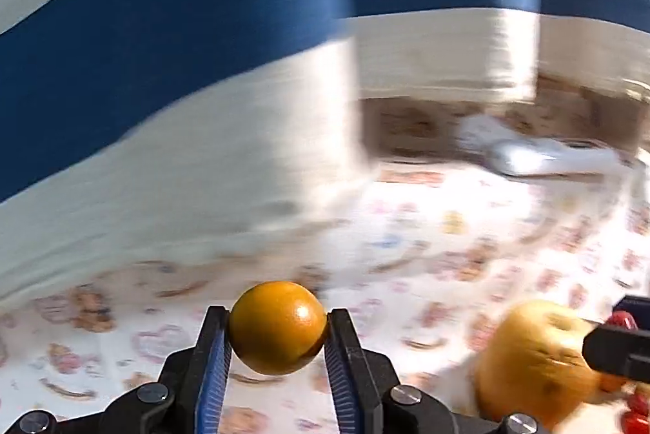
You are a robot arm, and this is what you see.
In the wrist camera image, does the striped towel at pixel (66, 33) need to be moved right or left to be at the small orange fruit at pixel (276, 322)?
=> Right.
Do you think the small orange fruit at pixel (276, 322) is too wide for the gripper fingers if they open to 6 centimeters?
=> Nope.
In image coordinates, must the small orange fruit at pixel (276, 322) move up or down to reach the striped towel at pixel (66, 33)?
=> Up.
